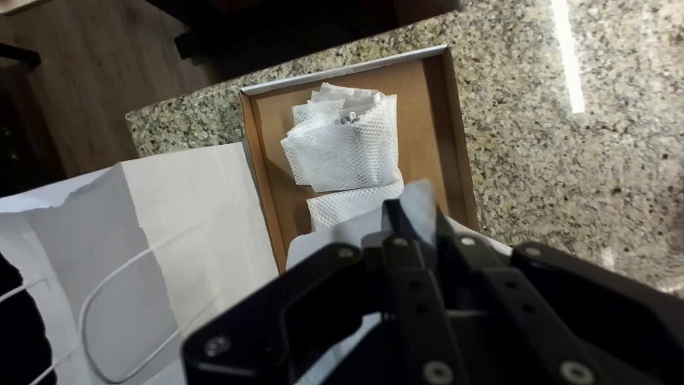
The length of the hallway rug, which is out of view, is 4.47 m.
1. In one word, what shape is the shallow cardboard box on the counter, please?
Rectangular
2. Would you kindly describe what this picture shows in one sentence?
A black gripper holds something white over a speckled stone counter, where a shallow cardboard box containing white textured packaging sits beside a white paper bag with string handles.
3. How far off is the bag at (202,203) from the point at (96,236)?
About 11.7 cm.
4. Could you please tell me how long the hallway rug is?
The hallway rug is 4.47 m long.
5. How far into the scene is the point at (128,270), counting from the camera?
About 33.3 cm.
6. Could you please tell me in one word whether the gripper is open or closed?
Closed
